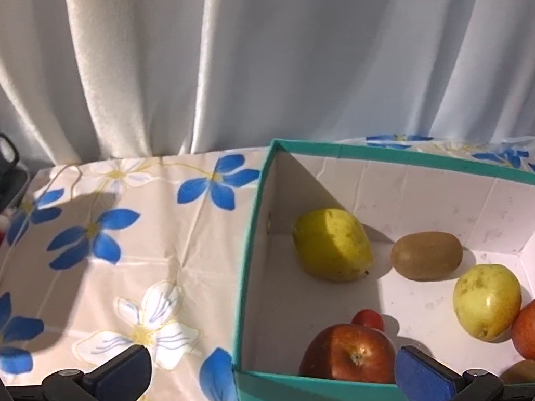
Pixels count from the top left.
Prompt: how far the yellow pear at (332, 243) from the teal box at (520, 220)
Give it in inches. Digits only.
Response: 8.2

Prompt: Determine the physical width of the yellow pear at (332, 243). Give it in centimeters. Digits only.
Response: 6.1

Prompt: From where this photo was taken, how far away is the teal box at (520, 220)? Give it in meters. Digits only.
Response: 0.340

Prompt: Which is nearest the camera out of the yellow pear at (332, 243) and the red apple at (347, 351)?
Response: red apple

